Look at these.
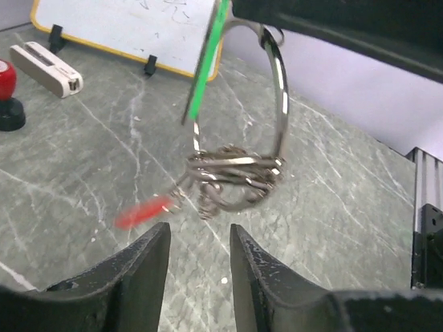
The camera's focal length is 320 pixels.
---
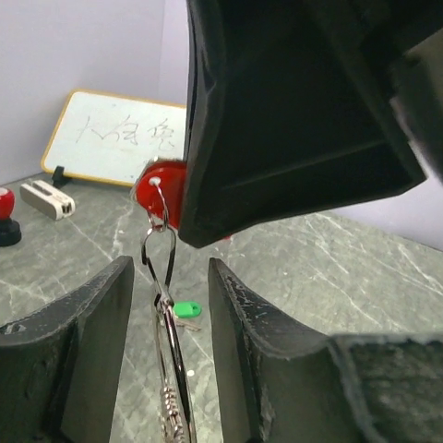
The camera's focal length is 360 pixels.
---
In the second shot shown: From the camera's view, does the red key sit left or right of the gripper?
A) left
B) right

A

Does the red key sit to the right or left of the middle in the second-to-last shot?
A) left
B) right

A

